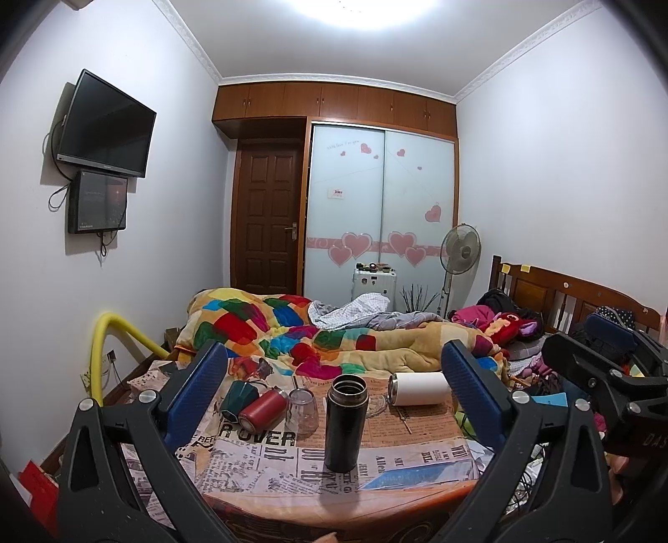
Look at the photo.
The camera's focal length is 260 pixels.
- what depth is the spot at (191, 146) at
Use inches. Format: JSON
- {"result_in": 72.2}
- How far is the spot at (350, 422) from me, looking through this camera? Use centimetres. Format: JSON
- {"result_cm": 33.5}
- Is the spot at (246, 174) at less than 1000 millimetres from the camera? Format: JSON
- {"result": false}
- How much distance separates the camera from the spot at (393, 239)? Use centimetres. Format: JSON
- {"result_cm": 243.4}
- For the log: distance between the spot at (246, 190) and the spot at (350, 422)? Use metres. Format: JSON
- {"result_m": 2.999}
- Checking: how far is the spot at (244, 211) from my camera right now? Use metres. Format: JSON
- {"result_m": 2.909}
